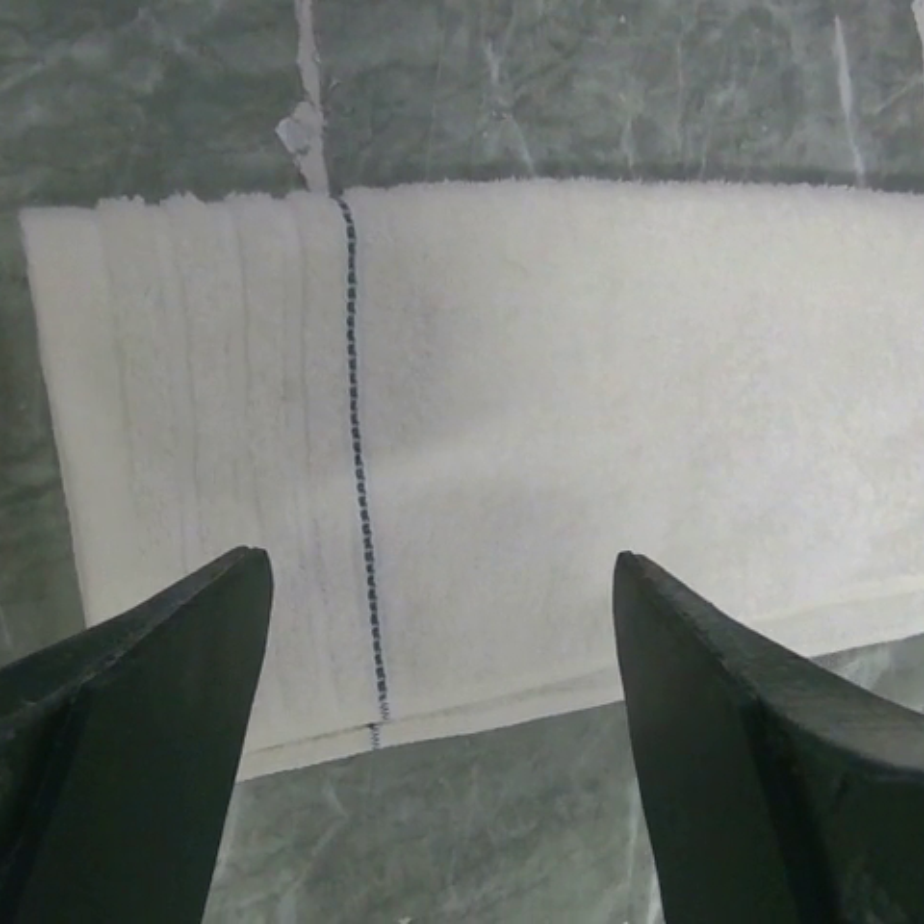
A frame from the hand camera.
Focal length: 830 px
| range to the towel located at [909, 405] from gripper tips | 0.229 m |
